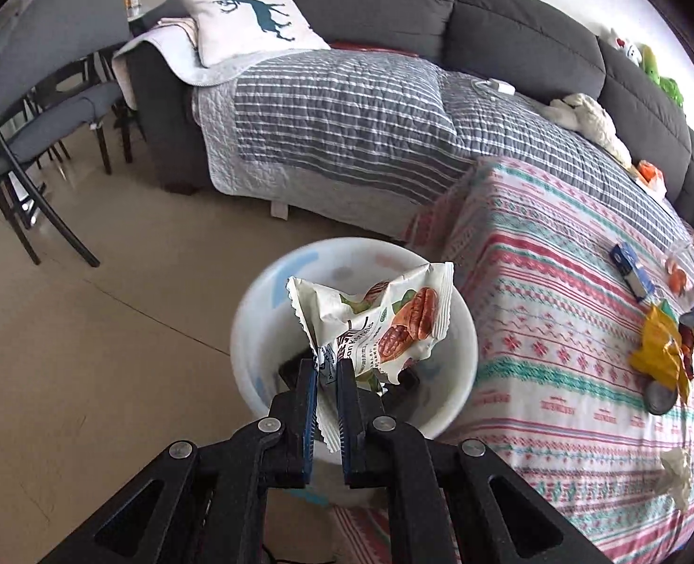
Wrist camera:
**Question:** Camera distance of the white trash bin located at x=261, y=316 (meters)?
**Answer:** Around 0.234 meters.

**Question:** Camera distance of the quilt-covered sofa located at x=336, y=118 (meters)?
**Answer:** Around 0.458 meters.

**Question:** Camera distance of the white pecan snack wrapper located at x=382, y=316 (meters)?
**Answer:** Around 0.128 meters.

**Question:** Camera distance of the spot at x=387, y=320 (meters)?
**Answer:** Around 0.131 meters.

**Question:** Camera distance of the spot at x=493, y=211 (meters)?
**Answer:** Around 0.313 meters.

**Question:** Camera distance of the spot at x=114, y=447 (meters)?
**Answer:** Around 0.337 meters.

